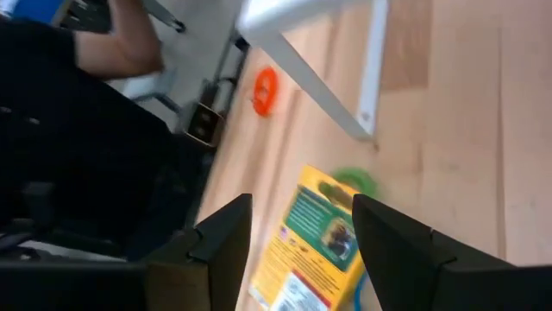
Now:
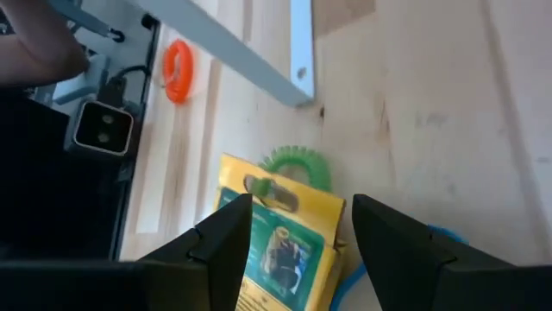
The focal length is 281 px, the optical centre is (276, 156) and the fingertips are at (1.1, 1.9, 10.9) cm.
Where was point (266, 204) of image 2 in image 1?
[332, 202]
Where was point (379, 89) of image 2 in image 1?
[419, 139]
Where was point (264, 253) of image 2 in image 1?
[324, 232]
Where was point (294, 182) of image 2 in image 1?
[354, 191]
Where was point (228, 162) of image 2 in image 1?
[310, 170]
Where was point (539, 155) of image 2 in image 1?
[512, 204]
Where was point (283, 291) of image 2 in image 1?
[334, 257]
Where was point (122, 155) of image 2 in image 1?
[212, 146]
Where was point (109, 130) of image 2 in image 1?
[204, 126]
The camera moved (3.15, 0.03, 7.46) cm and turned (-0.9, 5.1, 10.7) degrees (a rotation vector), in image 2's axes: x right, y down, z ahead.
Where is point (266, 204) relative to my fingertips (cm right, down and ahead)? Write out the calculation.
In image 1: (332, 202)
Lens distortion: small
Without the rotation = (332, 202) rotated by (0.9, -5.1, -10.7) degrees = (313, 188)
Shift in x = 313 - 266 = 47 px
Pixels from centre = 313 - 276 = 37 px
Depth = (focal length * move right - pixels from centre * move ahead) / shift = (281 * 3.15 - 37 * 7.46) / 47 = (885.15 - 276.02) / 47 = 609.13 / 47 = 13.0 cm
Right of the camera = (x - centre x) * depth / focal length = (266 - 276) * 13.0 / 281 = -0.5 cm
Down from the camera = (y - centre y) * depth / focal length = (204 - 156) * 13.0 / 281 = 2.2 cm
Offset = (right, down, depth) - fingertips = (-0.5, 2.2, 13.0) - (1.1, 1.9, 10.9) = (-1.6, 0.3, 2.1) cm
Between the fingers? no
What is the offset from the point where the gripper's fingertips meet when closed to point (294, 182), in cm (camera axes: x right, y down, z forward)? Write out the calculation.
In image 1: (354, 191)
Lens distortion: small
Without the rotation = (354, 191) rotated by (0.9, -5.1, -10.7) degrees = (332, 173)
Shift in x = 332 - 294 = 38 px
Pixels from centre = 332 - 276 = 56 px
Depth = (focal length * move right - pixels from centre * move ahead) / shift = (281 * 3.15 - 56 * 7.46) / 38 = (885.15 - 417.76) / 38 = 467.39 / 38 = 12.3 cm
Right of the camera = (x - centre x) * depth / focal length = (294 - 276) * 12.3 / 281 = 0.8 cm
Down from the camera = (y - centre y) * depth / focal length = (182 - 156) * 12.3 / 281 = 1.1 cm
Offset = (right, down, depth) - fingertips = (0.8, 1.1, 12.3) - (1.1, 1.9, 10.9) = (-0.3, -0.8, 1.4) cm
Between the fingers? no
